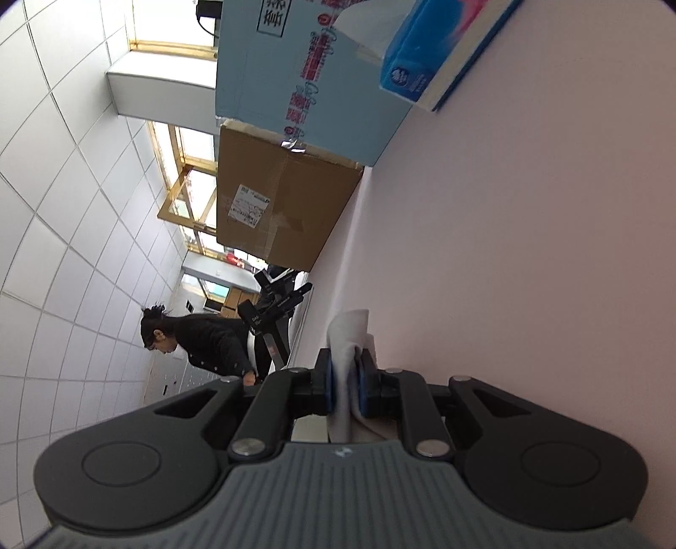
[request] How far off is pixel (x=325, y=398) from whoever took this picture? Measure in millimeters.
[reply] 88 mm.
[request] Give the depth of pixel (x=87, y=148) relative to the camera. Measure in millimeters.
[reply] 1685 mm.
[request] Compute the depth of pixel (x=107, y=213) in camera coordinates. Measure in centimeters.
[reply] 232.0 cm.
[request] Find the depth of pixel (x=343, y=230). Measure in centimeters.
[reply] 56.8 cm.
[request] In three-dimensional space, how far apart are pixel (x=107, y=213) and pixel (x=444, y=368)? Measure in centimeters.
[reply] 320.3 cm.
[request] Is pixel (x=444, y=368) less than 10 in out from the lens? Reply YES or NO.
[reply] YES.
